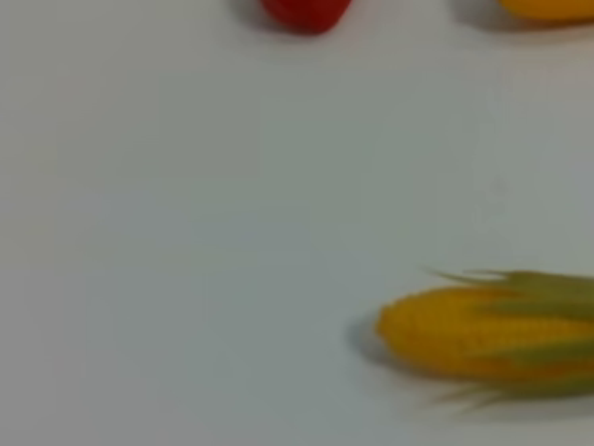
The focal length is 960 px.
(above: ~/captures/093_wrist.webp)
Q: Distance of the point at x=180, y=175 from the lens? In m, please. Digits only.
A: 0.428
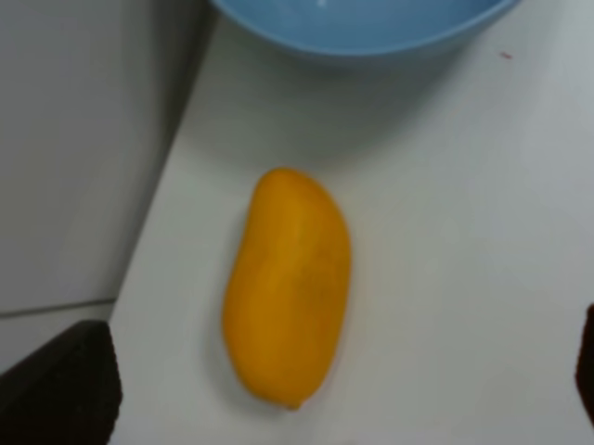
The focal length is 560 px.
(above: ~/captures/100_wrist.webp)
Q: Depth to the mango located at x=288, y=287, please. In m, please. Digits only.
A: 0.266
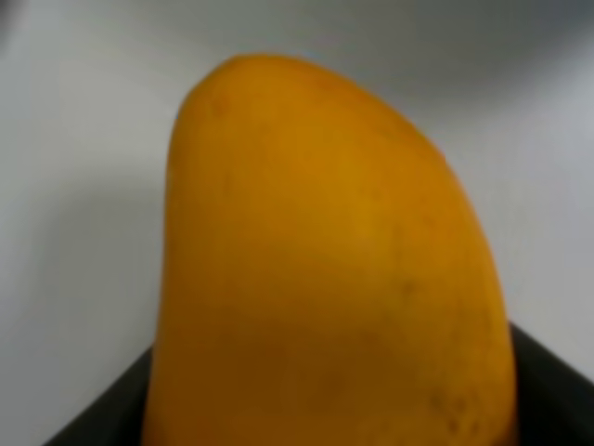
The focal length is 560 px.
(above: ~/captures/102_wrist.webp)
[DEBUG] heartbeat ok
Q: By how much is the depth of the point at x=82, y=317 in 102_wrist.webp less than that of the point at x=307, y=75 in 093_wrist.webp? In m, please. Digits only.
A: 0.339
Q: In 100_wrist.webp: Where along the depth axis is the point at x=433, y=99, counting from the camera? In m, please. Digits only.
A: 0.284
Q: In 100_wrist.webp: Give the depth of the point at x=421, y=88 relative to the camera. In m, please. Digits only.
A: 0.286
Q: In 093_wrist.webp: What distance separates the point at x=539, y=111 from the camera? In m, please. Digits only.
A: 0.437
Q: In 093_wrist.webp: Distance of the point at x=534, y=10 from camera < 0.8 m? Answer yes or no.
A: Yes.
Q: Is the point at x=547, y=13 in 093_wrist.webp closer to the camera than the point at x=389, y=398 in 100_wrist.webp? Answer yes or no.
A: No.
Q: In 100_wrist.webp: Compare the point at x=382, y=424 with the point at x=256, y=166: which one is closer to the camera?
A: point at x=382, y=424
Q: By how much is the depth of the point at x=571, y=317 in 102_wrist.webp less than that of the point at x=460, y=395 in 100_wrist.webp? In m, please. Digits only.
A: 0.130
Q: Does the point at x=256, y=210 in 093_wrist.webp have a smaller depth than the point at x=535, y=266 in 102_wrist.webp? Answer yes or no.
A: No.
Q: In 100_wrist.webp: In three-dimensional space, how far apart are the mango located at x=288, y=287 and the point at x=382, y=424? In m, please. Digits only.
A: 0.077
